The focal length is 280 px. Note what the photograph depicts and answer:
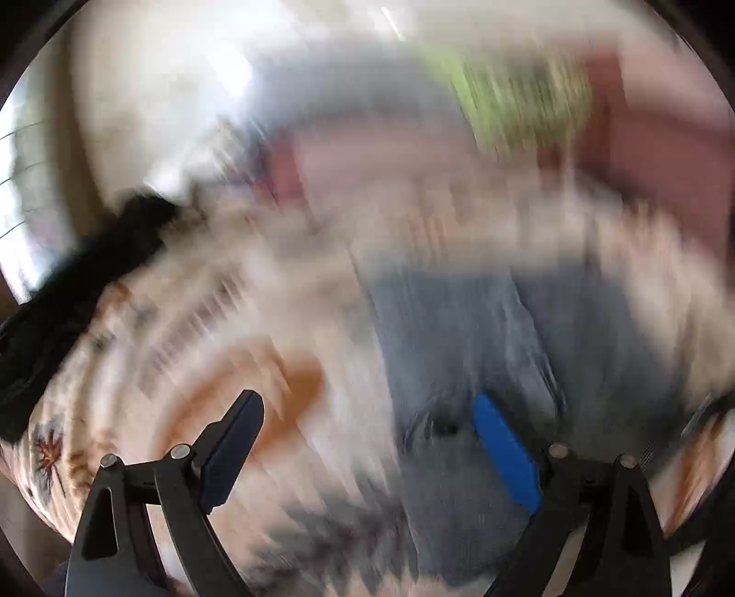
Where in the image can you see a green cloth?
(515,92)

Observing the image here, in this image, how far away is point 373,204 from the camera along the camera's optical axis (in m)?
0.571

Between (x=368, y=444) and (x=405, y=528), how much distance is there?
57 millimetres

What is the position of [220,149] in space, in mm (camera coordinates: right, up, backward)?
(-400, 457, -604)

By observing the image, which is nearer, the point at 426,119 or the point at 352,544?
the point at 352,544

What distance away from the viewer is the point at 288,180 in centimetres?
63.6

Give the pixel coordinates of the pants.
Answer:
(483,331)

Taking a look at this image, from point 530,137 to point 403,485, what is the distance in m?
0.738

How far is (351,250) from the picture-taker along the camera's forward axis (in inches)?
15.26

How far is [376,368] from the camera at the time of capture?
21.0 cm

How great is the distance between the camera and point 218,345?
252 millimetres

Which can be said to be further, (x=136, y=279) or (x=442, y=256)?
(x=136, y=279)

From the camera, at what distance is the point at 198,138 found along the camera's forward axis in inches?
29.37

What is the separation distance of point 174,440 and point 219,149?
0.752m

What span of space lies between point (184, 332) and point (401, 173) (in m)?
0.576

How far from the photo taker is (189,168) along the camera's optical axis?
586mm

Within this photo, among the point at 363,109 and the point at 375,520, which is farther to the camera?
the point at 363,109

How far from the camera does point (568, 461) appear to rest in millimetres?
57

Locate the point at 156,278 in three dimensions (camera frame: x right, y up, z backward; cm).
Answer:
(-37.4, 6.7, -40.1)
